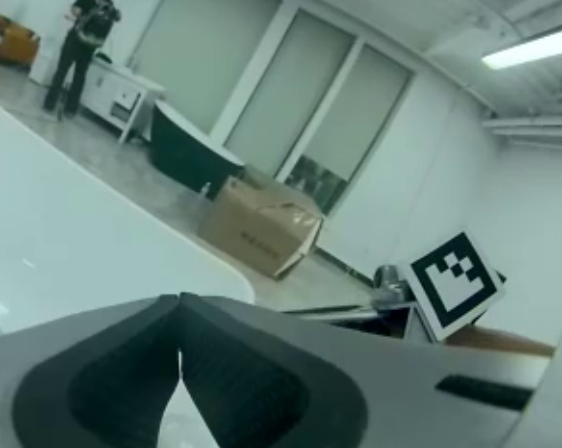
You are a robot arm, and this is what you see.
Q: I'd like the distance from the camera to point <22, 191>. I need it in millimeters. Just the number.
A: 801
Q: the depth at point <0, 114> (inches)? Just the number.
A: 28.5
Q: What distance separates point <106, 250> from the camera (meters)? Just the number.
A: 0.907
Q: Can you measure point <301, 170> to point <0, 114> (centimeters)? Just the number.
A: 331.1
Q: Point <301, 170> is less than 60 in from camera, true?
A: no
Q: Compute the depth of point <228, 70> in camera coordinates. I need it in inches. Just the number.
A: 129.9
